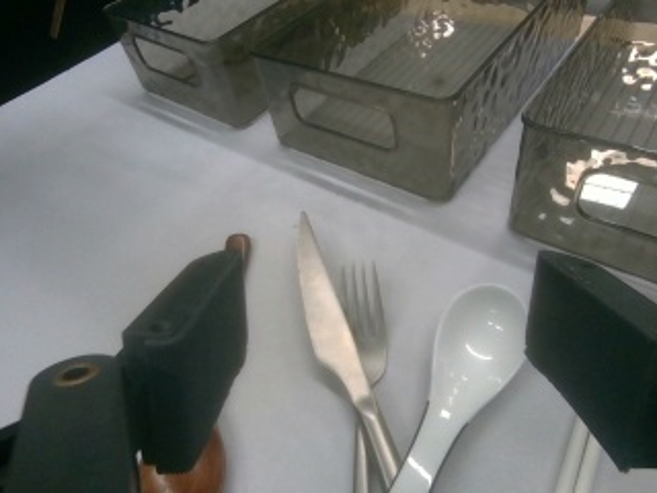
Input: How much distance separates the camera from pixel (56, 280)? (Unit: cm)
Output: Maybe 30.0 cm.
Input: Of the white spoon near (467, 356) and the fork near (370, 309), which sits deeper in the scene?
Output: Probably the fork.
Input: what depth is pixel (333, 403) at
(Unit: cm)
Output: Roughly 21.4 cm.
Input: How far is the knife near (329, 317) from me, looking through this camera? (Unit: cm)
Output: Roughly 22.7 cm.
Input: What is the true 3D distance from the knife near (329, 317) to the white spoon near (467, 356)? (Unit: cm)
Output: I get 6.9 cm.
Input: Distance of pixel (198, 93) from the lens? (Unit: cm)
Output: Looks like 38.1 cm.
